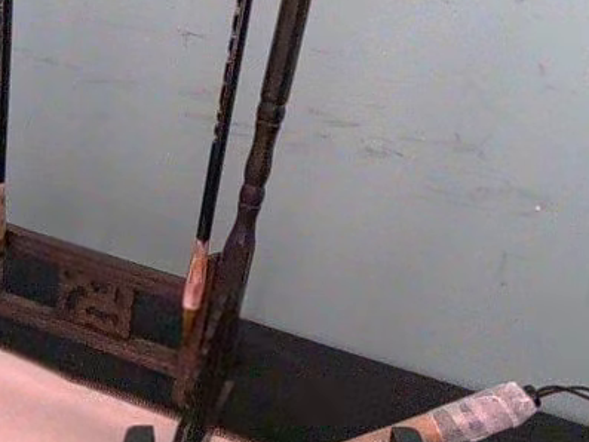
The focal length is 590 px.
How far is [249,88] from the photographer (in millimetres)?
456

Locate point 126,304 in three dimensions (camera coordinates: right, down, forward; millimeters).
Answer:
(-95, 47, 321)

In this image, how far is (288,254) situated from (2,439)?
25.7 centimetres

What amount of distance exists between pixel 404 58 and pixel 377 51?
1.9 cm

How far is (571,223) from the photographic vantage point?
17.02 inches

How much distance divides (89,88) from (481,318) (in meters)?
0.370

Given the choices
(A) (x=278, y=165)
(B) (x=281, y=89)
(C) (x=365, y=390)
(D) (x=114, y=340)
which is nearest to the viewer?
(B) (x=281, y=89)

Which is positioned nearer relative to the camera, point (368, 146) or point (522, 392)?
point (522, 392)

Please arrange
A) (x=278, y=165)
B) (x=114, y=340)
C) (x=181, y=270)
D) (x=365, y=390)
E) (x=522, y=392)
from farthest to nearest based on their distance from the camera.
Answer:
(x=181, y=270) > (x=278, y=165) > (x=365, y=390) > (x=114, y=340) > (x=522, y=392)

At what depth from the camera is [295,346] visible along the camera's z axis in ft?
1.571

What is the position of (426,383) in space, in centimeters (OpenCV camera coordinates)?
(10.5, 13.0, 46.9)

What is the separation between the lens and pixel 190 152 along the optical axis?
482mm

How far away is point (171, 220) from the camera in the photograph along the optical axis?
502mm

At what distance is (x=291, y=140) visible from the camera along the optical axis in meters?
0.460

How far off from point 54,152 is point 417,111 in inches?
12.31

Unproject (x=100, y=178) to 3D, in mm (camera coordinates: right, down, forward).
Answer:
(-172, -37, 508)

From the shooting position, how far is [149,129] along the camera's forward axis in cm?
48.5

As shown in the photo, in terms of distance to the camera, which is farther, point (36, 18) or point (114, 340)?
point (36, 18)

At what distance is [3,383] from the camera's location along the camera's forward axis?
35.3 cm

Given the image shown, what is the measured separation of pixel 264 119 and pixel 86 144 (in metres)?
0.282

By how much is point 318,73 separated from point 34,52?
245 mm

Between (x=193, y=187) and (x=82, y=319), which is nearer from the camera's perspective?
(x=82, y=319)

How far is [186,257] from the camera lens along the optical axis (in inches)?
20.02
